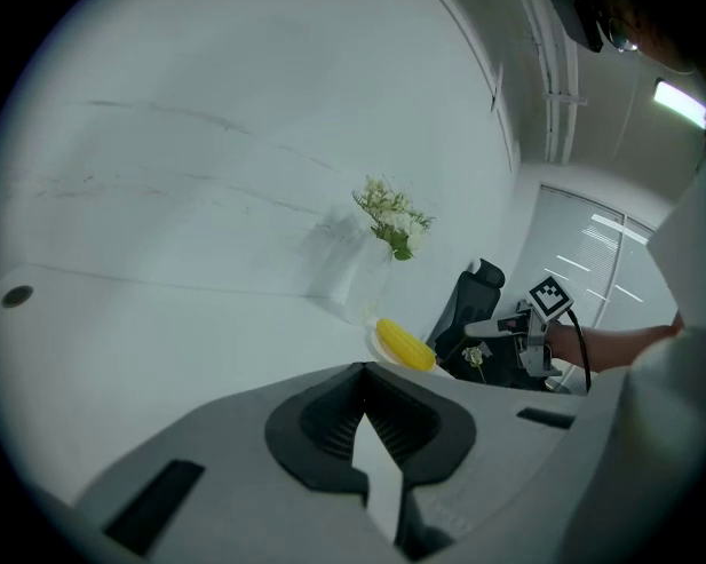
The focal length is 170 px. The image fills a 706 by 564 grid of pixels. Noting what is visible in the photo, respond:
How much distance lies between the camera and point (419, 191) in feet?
1.755

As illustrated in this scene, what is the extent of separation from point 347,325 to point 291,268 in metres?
0.188

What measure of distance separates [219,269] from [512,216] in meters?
2.516

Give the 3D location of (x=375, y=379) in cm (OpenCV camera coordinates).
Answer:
(1.3, 5.6, 9.1)

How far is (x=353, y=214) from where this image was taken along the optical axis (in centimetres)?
43.2

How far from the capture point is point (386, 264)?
36.6 cm

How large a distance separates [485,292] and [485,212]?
2.048 feet

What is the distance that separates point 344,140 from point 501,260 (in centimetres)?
213.1

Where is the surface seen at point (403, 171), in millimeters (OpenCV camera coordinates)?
(151, -338, 458)

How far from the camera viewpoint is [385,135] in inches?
14.72

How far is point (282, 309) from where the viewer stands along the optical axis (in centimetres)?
35.5

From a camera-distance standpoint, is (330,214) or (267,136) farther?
(330,214)

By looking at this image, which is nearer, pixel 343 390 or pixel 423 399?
pixel 423 399

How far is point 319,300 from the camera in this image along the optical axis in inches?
18.25

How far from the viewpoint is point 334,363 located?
264 mm

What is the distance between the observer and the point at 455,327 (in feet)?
3.716

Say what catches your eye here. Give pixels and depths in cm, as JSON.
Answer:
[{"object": "corn", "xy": [404, 343], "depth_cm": 32.3}]

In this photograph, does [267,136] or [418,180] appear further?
[418,180]
